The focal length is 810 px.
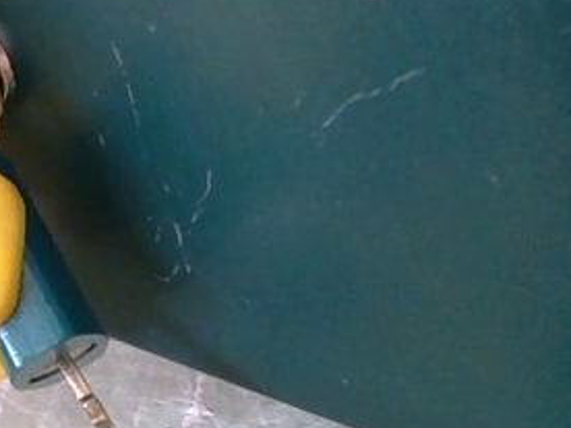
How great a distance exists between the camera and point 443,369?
72mm

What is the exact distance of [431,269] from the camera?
0.217ft

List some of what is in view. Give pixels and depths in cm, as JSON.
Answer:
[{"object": "padlock", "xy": [38, 311], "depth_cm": 7.9}]

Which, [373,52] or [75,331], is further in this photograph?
[75,331]

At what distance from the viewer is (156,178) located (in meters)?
0.080

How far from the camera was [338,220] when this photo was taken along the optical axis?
0.069m

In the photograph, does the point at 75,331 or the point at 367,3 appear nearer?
the point at 367,3

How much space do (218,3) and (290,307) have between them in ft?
0.100

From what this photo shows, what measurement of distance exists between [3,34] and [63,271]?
28 mm

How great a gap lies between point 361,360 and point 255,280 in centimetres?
1.3

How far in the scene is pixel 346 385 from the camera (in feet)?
0.269

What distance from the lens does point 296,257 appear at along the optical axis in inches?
2.96

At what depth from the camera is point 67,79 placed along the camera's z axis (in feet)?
0.275

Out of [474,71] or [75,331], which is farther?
[75,331]

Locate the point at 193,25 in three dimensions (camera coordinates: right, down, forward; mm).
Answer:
(-8, -16, 68)

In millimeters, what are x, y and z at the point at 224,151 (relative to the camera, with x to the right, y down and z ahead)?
(-6, -6, 73)

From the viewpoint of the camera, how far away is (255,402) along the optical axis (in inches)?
7.43
